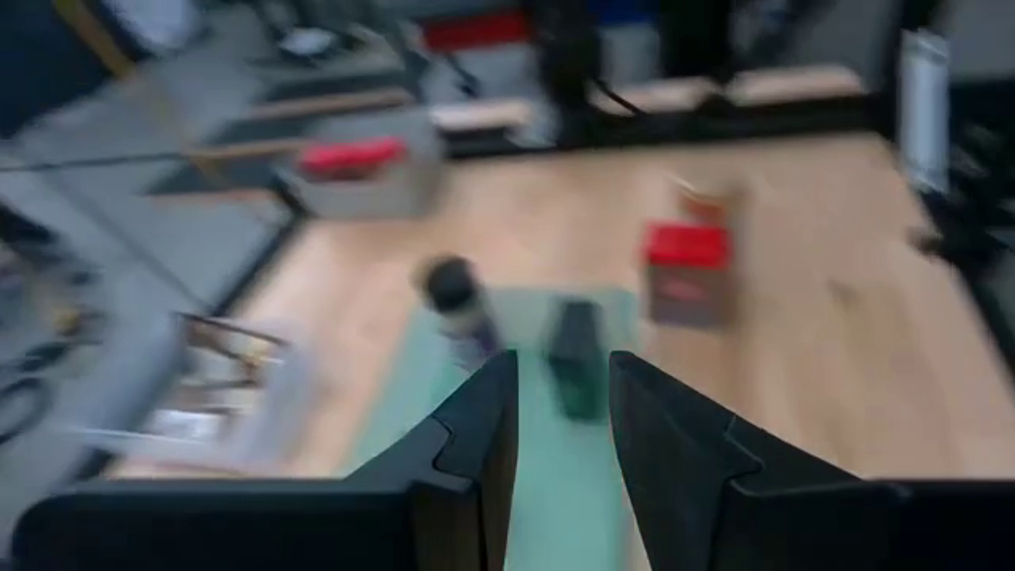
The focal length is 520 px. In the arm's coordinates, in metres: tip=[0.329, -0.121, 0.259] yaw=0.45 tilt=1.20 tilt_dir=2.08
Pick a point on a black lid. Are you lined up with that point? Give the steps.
Black lid: pixel (449, 284)
Where the gripper would land if lowered straight down: below the image
Error right in the image ~ -0.083 m
Error up in the image ~ 0.219 m
Image right, in the arm's axes = (cos(yaw), sin(yaw)) = (cos(0.45), sin(0.45)) = (0.900, 0.435)
Image up, in the arm's axes = (-sin(yaw), cos(yaw)) = (-0.435, 0.900)
Move = error right * image right + error up * image up = -0.083 * (0.900, 0.435) + 0.219 * (-0.435, 0.900) = (-0.170, 0.161) m
Target = tip + move = (0.329, -0.121) + (-0.170, 0.161) = (0.159, 0.040) m
Distance to move = sqrt((-0.170)**2 + 0.161**2) = 0.234 m
Lined up (within 0.02 m)? 0.234 >= 0.02, so no
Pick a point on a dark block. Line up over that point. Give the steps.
Dark block: pixel (576, 357)
Where the gripper would land if lowered straight down: below the image
Error right in the image ~ 0.002 m
Error up in the image ~ 0.161 m
Image right, in the arm's axes = (cos(yaw), sin(yaw)) = (cos(0.45), sin(0.45)) = (0.900, 0.435)
Image up, in the arm's axes = (-sin(yaw), cos(yaw)) = (-0.435, 0.900)
Move = error right * image right + error up * image up = 0.002 * (0.900, 0.435) + 0.161 * (-0.435, 0.900) = (-0.068, 0.146) m
Target = tip + move = (0.329, -0.121) + (-0.068, 0.146) = (0.261, 0.025) m
Distance to move = sqrt((-0.068)**2 + 0.146**2) = 0.161 m
Lined up already (within 0.02 m)? 0.161 >= 0.02, so no
